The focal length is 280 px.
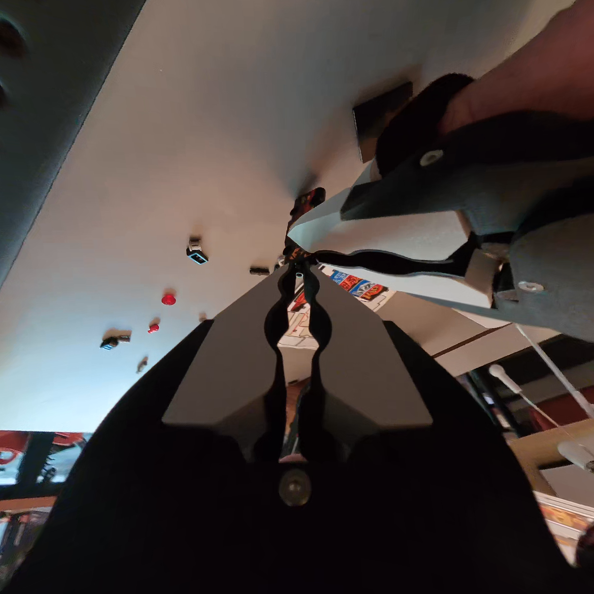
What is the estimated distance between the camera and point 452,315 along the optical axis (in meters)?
0.365

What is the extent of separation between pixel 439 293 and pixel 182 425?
0.370 ft

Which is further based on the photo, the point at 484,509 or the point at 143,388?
the point at 143,388

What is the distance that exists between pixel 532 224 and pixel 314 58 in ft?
0.411

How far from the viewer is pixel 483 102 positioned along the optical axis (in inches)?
2.86

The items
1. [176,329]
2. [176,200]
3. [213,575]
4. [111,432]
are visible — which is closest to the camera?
[213,575]

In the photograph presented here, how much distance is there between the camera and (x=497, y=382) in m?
1.202

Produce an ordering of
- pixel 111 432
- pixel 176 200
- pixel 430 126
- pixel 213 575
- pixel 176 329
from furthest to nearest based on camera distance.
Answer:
pixel 176 329 → pixel 176 200 → pixel 430 126 → pixel 111 432 → pixel 213 575

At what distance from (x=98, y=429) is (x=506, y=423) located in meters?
1.539

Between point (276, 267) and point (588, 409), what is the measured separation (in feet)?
0.983

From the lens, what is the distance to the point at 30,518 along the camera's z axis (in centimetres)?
106.5

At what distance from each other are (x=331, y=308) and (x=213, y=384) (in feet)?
0.156

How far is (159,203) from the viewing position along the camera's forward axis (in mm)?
172

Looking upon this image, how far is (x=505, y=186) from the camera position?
6.1 cm

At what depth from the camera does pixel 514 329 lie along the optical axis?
1.454 feet

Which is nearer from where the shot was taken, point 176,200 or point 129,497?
point 129,497

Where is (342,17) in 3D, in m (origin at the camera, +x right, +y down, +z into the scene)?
(0.020, -0.122, 0.121)

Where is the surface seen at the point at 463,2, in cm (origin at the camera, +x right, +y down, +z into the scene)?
(7.5, -13.3, 12.4)

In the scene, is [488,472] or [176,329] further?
[176,329]

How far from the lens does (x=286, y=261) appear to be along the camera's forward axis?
0.164 meters

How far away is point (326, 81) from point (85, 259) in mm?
187

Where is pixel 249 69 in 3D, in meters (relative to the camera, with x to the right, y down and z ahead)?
(-0.022, -0.106, 0.129)

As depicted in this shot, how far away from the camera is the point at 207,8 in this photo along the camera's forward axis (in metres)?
0.111
